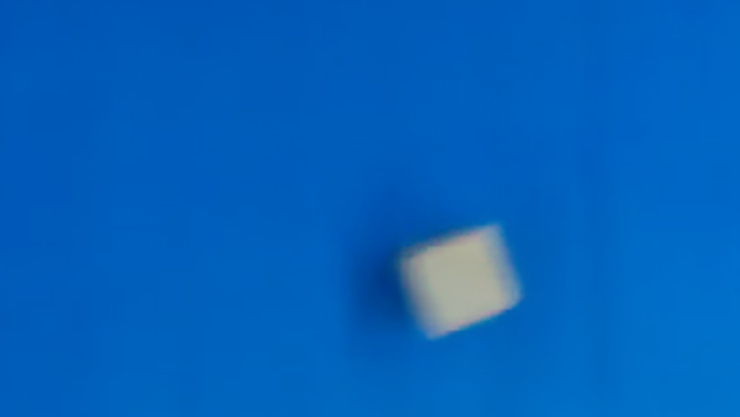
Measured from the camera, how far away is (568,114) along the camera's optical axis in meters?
0.472

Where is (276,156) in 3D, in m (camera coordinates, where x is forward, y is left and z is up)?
(0.452, 0.035, 0.020)

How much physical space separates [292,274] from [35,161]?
0.351 ft

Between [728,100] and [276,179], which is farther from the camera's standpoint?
[728,100]

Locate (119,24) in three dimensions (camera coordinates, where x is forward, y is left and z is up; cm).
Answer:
(44.0, 9.4, 7.0)

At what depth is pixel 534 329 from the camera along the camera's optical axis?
471 millimetres

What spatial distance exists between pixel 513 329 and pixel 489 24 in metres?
0.118

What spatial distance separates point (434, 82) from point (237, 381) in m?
0.137

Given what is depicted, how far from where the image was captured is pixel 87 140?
438mm

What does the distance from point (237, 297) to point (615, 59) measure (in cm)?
17.3

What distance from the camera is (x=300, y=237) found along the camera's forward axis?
17.88 inches

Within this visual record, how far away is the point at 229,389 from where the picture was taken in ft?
1.477

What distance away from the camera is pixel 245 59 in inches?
17.67

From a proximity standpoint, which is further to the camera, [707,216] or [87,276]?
[707,216]

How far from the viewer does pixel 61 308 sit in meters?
0.438

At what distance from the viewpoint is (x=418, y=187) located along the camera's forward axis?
0.462 meters

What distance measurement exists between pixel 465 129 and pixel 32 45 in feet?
0.553

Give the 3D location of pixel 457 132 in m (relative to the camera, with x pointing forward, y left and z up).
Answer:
(0.464, -0.033, 0.029)

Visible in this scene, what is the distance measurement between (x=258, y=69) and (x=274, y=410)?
5.14 inches

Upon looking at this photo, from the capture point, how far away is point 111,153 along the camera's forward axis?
440mm

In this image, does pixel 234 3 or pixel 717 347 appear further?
pixel 717 347
